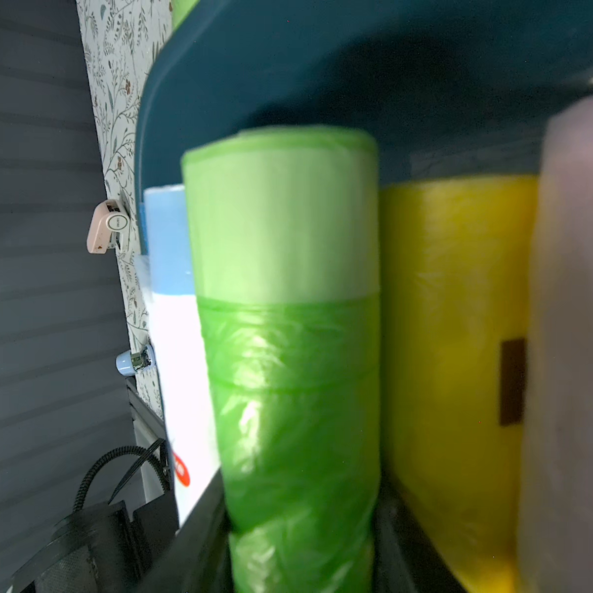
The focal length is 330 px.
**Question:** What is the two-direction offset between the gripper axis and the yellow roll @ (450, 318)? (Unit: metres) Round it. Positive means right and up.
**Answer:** [0.03, 0.05]

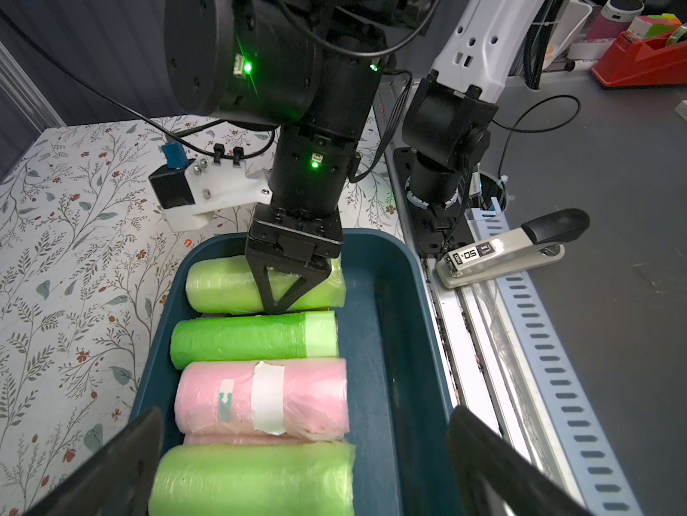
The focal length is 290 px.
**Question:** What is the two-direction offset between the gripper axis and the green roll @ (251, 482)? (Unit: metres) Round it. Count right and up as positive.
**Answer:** [-0.03, -0.12]

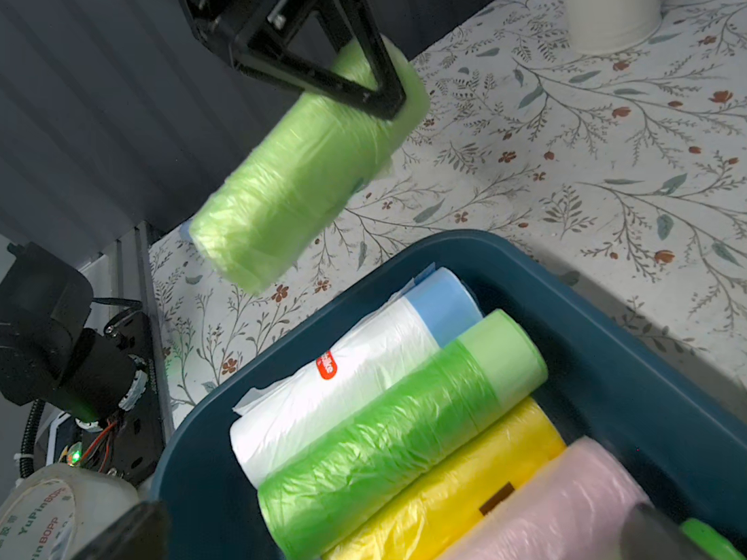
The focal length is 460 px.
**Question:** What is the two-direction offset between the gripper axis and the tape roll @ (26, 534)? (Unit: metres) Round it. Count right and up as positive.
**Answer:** [-0.26, -0.21]

